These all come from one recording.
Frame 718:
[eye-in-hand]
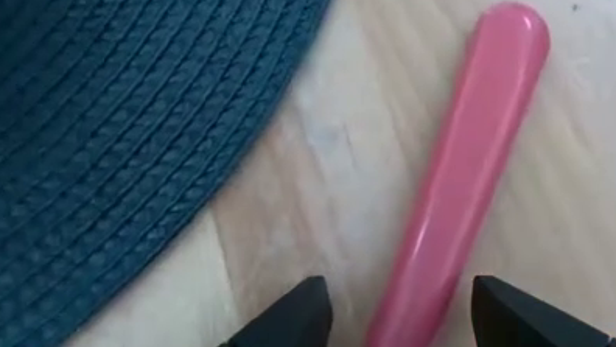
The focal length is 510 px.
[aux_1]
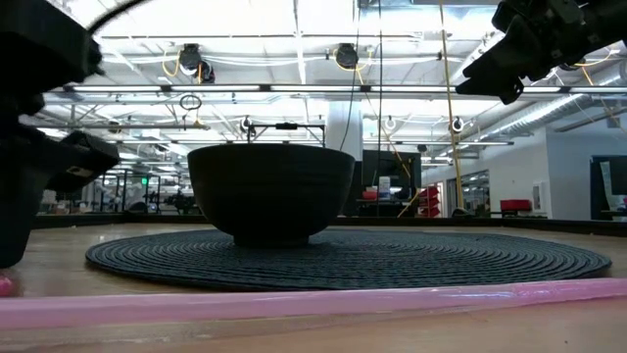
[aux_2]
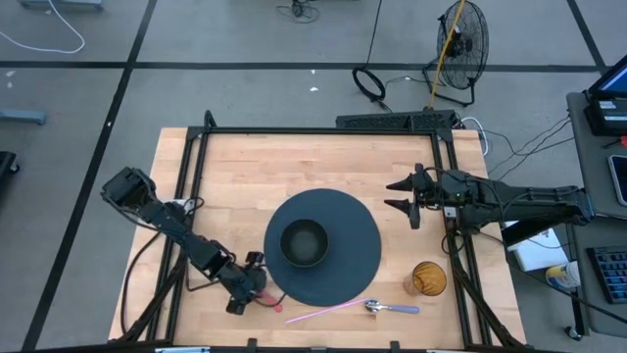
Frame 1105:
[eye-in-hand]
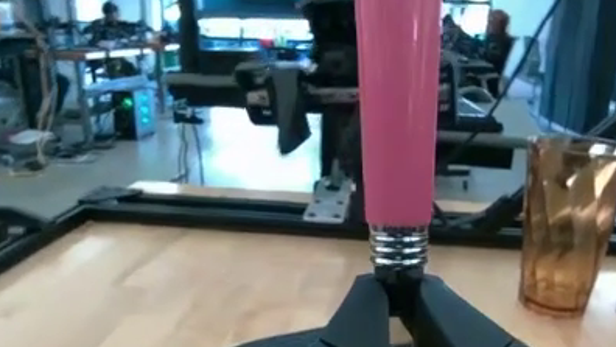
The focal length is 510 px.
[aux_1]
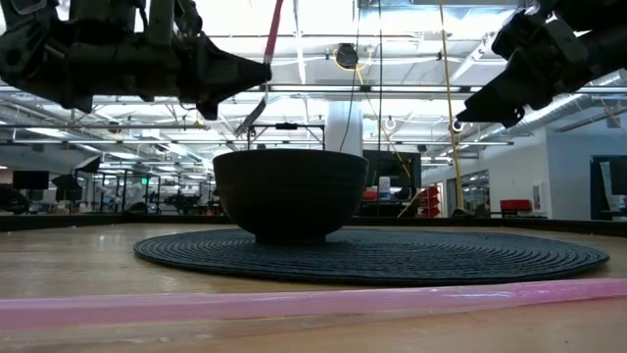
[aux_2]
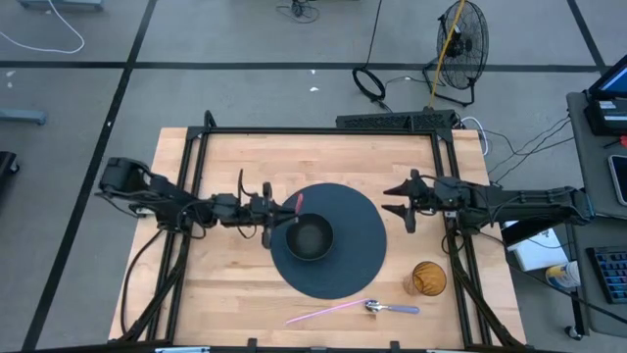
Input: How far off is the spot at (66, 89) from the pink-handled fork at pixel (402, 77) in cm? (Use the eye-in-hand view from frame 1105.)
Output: 526.4
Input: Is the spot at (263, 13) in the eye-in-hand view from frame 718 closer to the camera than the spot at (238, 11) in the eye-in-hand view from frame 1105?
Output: yes
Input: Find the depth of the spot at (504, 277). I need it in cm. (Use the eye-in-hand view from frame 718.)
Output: 10.2
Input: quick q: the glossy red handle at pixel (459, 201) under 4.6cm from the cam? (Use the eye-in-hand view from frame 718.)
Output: no
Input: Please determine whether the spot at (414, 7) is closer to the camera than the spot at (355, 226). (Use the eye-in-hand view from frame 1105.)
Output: yes
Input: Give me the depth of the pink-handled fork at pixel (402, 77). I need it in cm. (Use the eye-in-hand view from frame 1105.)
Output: 9.6
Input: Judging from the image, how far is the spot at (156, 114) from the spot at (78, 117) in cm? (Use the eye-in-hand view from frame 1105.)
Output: 75.3
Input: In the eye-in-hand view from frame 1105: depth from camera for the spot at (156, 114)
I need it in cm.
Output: 538.0
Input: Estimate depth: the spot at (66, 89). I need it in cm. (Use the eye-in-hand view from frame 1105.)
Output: 481.5
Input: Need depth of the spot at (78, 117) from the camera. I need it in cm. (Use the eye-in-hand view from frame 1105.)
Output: 490.2
